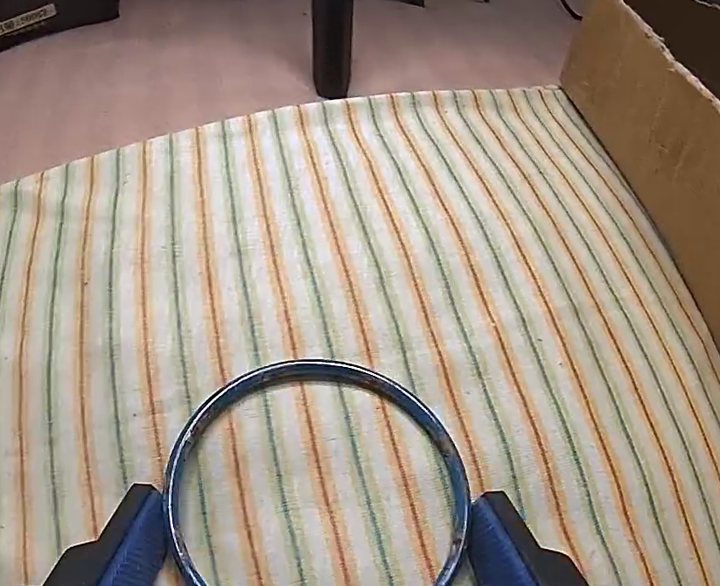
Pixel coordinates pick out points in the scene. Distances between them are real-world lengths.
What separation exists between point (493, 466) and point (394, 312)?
0.162ft

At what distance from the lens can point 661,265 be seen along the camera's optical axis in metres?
0.173

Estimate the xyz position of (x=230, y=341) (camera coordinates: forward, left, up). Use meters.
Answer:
(0.136, 0.033, -0.012)

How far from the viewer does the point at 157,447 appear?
0.117 m

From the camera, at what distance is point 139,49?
0.229m

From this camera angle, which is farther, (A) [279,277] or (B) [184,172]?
(B) [184,172]

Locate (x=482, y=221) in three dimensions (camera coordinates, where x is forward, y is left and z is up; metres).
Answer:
(0.172, -0.040, 0.024)

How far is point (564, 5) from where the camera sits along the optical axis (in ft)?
1.027

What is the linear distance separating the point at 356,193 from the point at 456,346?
61 millimetres

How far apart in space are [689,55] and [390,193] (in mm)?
195

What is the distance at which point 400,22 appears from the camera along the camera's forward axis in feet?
0.880

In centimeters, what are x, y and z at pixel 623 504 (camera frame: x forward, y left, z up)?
(12.2, -7.1, -5.3)

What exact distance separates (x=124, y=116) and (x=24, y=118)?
0.049 metres

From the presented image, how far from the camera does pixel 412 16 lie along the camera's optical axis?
275 millimetres

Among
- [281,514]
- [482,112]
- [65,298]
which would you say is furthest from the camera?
[482,112]

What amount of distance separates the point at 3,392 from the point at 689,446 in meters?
0.193

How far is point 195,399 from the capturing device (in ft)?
0.413

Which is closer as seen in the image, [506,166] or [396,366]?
[396,366]

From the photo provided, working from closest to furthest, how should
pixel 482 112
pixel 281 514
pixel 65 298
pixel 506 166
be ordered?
pixel 281 514
pixel 65 298
pixel 506 166
pixel 482 112

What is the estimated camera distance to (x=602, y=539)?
11.6cm

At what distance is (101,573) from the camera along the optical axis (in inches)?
2.93

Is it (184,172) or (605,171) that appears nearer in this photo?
(184,172)

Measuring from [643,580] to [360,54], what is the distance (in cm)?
23.6
